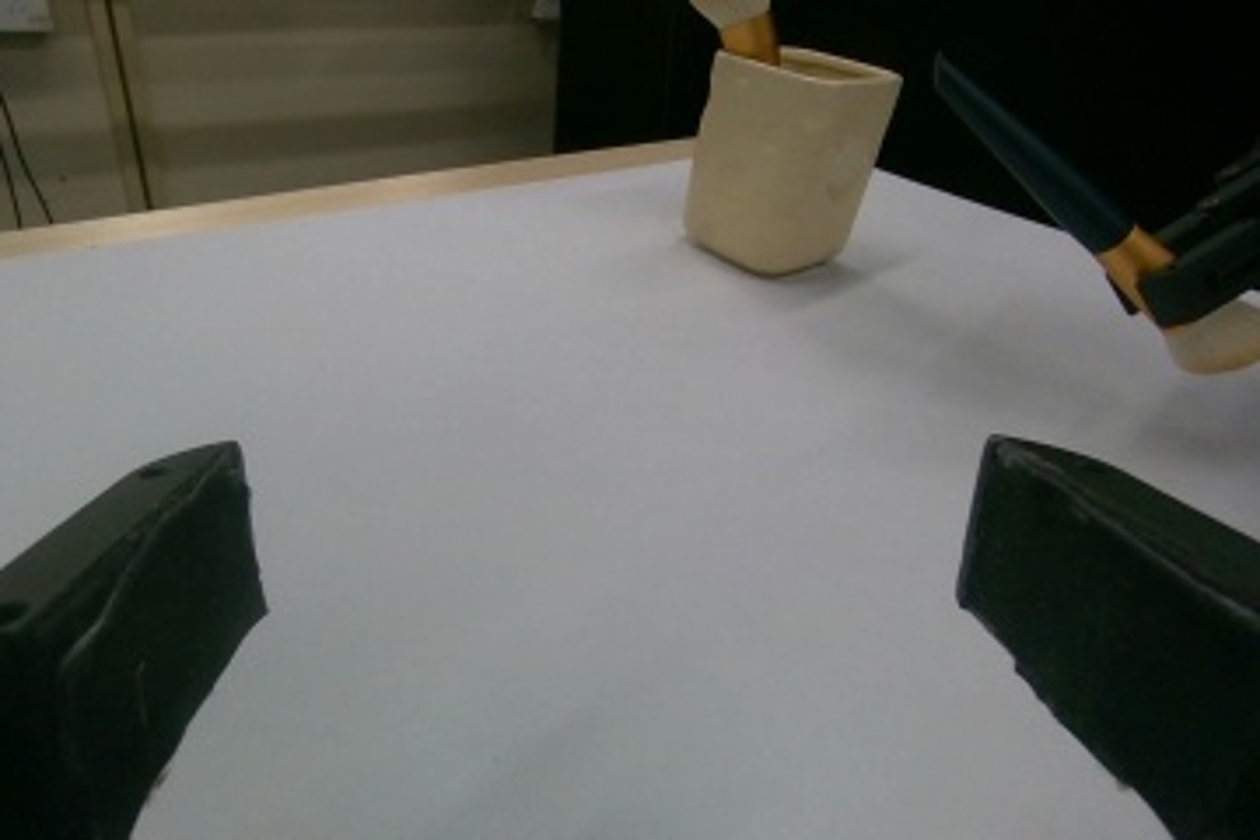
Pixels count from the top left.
Input: Can you estimate how wide the cup actually is?
Output: approx. 98 millimeters
Input: Estimate the true distance between the held brush at column 1093, row 208 and the cup at column 789, row 159.
Output: approx. 146 millimeters
Input: Please tell me the depth of the held brush as seen from the camera.
Output: approx. 289 millimeters
Input: The cup is how far from the camera?
Output: approx. 398 millimeters
